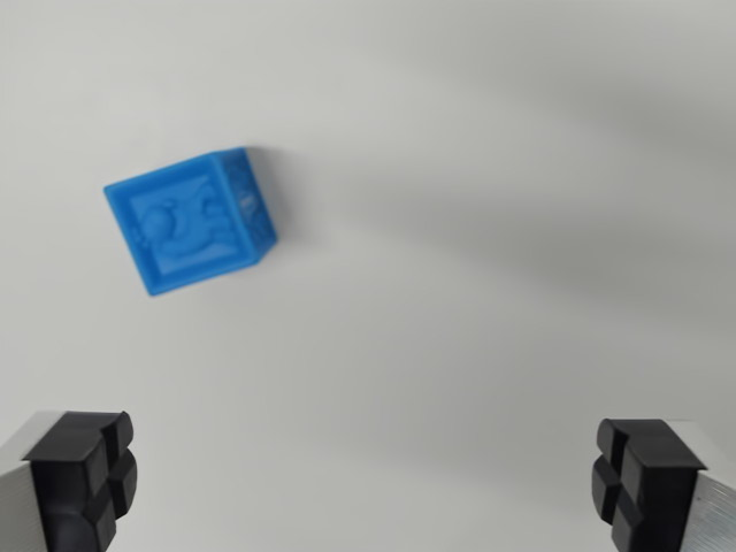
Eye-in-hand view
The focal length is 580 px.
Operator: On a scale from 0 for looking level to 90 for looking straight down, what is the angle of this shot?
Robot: Around 77°
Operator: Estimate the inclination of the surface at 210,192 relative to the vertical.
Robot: Around 81°
